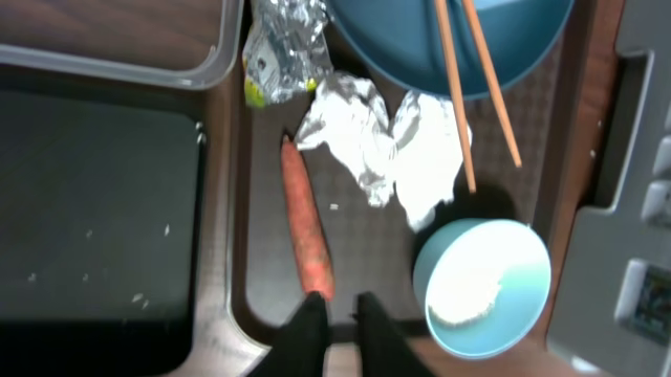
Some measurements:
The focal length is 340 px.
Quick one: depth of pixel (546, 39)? 25.3 centimetres.
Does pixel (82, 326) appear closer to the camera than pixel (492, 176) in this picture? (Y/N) Y.
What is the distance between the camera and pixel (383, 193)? 25.5 centimetres.
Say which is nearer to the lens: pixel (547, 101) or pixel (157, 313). Pixel (157, 313).
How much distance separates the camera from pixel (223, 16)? 23.4 centimetres.
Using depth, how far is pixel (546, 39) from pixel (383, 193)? 16.9 centimetres.
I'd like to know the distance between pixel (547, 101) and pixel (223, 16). 29.0 centimetres.
